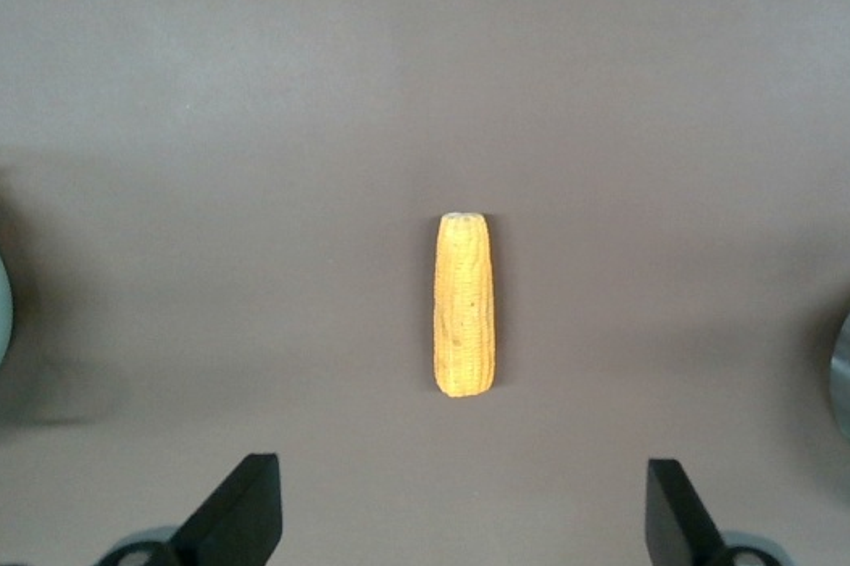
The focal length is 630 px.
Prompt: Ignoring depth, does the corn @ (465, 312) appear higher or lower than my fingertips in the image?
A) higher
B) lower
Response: A

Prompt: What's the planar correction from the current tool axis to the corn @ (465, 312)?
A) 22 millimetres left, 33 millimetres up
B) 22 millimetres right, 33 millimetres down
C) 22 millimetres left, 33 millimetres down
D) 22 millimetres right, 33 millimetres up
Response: C

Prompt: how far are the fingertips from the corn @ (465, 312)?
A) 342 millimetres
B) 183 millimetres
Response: A

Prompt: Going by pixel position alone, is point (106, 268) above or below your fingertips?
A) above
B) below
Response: A

